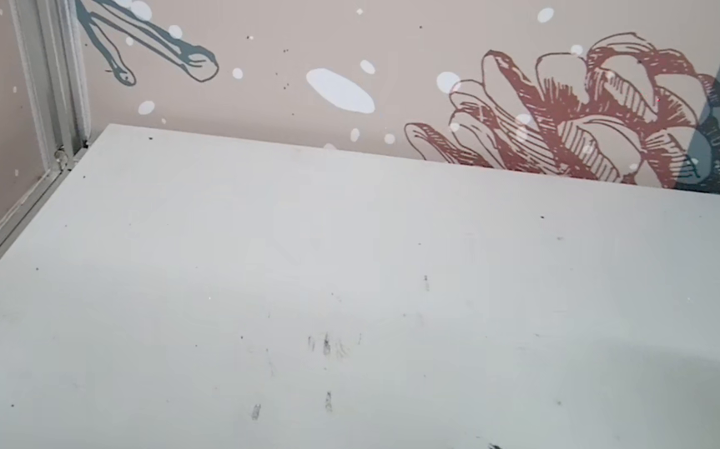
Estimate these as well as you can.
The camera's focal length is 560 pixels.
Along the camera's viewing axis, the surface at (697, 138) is 0.530 meters out.
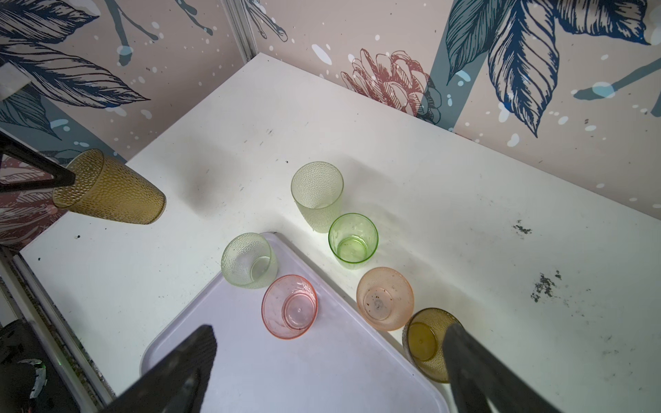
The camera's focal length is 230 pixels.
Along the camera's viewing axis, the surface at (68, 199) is 0.283 meters out.
